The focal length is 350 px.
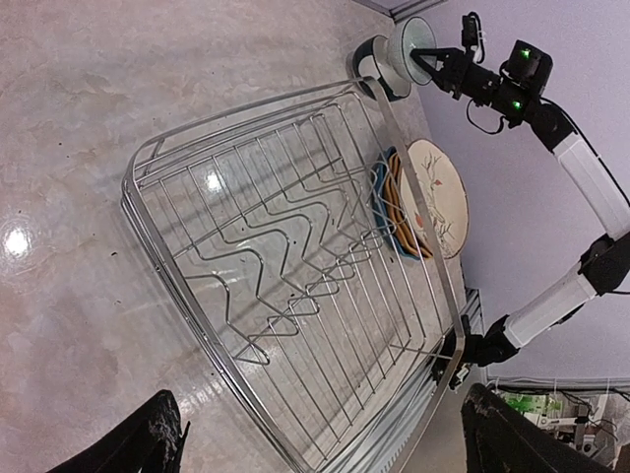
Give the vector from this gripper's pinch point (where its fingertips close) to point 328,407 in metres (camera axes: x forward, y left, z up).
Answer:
(0.320, -0.015, -0.169)

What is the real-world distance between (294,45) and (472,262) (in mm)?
667

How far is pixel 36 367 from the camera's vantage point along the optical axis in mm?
196

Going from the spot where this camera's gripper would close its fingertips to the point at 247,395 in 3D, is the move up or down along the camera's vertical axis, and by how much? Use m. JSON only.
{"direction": "down", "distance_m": 0.054}

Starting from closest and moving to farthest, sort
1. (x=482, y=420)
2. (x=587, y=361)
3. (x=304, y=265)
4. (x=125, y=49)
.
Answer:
(x=482, y=420) < (x=125, y=49) < (x=304, y=265) < (x=587, y=361)

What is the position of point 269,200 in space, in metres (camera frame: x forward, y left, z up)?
(0.386, 0.052, 0.041)

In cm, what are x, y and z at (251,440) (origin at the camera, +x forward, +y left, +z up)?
(32.9, 7.0, -22.0)

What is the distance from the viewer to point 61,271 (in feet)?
0.734

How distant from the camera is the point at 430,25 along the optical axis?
2.324 ft

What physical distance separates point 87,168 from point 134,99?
8.2 centimetres

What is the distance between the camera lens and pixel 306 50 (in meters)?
0.459

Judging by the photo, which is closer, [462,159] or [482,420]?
[482,420]

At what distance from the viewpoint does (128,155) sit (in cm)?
27.3

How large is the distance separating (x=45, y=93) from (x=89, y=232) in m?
0.130

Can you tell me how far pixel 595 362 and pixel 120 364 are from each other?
0.990 m

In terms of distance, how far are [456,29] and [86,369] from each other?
35.70 inches

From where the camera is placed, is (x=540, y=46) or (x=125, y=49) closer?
(x=125, y=49)

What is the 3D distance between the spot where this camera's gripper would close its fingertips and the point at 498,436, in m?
0.051

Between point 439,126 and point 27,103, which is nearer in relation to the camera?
point 27,103

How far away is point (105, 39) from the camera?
25.5 cm

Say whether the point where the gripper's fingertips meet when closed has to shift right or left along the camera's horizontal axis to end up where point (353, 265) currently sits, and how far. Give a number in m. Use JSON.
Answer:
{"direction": "right", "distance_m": 0.051}

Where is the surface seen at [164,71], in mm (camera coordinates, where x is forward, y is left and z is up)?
(302, 153, 168)

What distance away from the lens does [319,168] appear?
44.9cm

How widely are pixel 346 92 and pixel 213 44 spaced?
0.763 ft

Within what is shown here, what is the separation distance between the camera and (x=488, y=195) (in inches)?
29.65

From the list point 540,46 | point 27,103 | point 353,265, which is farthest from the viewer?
point 540,46

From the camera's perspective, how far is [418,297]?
607 mm
